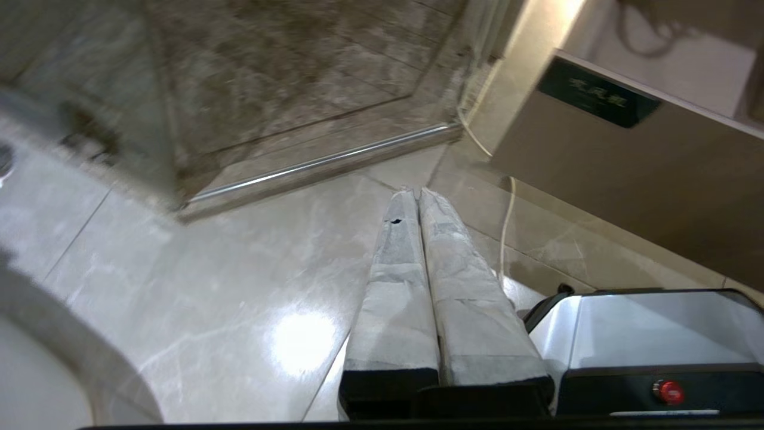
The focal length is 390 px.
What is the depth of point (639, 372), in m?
0.461
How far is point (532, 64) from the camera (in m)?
0.865
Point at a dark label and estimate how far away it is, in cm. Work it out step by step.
Pixel: (597, 100)
Edge pixels: (545, 72), (648, 116)
Size in pixels = √((648 − 545)² + (116 − 72)²) = 112 px
Physical size ≈ 9.7 cm
Distance from the camera = focal length × physical size ÷ size in pixels = 390 × 9.7 ÷ 112 = 33.8 cm
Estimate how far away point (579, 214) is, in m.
0.773
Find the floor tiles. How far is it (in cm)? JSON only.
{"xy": [208, 268], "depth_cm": 76.9}
